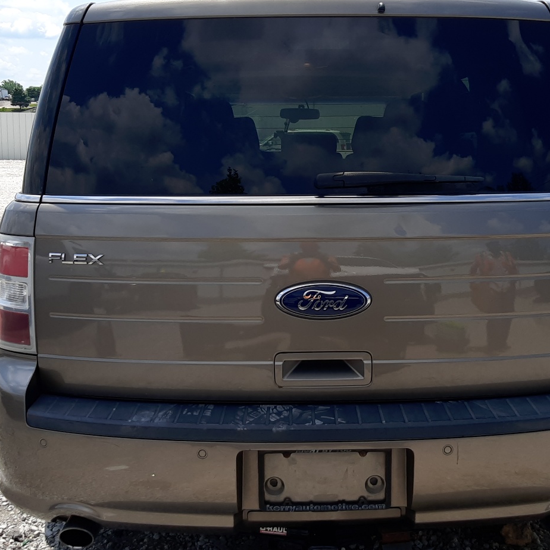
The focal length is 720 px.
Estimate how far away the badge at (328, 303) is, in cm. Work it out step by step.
Edges: (275, 300), (370, 300)
Physical span ≈ 22.5 cm
Apparent span = 370 - 275 = 95 px
Distance from the camera = focal length · physical span / apparent span = 720 · 22.5 / 95 = 170.5 cm
